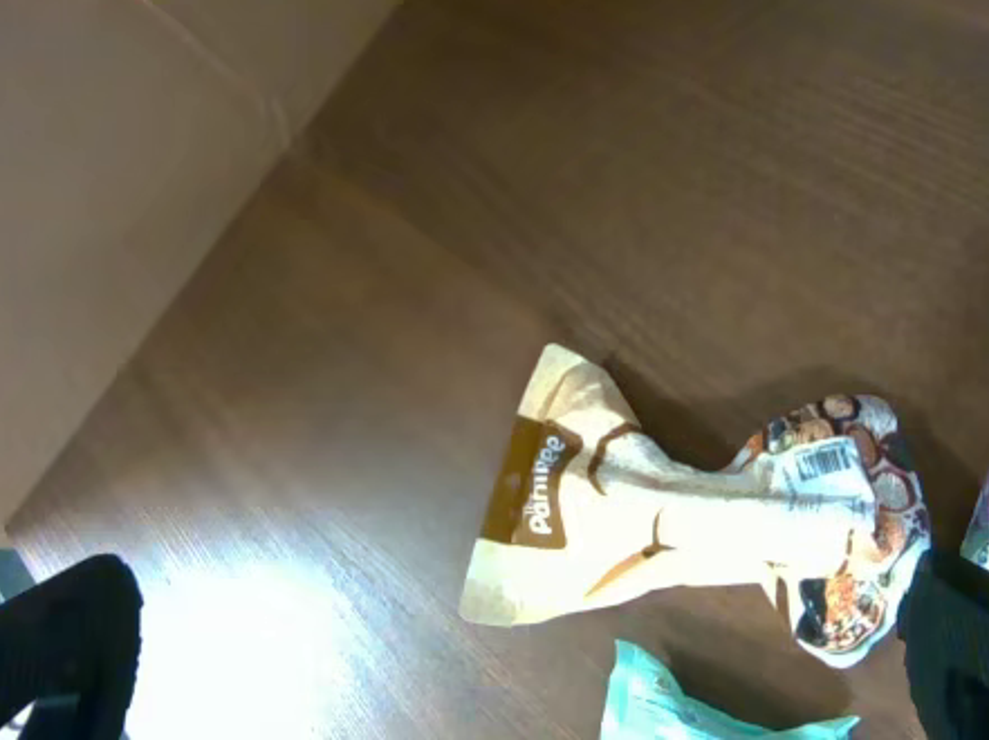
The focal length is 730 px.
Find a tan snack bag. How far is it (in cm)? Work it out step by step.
Position in the image: (615, 525)
Edges: (496, 481), (921, 550)
Size in the image = √((921 − 496)² + (550 − 481)²) = 431 px
Real size ≈ 20.8 cm
Depth = focal length × real size ÷ size in the image = 730 × 20.8 ÷ 431 = 35.2 cm
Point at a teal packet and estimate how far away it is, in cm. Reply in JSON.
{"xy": [640, 707], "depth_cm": 33.9}
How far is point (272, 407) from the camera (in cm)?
50.8
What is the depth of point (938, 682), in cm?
7.3
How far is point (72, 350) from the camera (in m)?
0.533
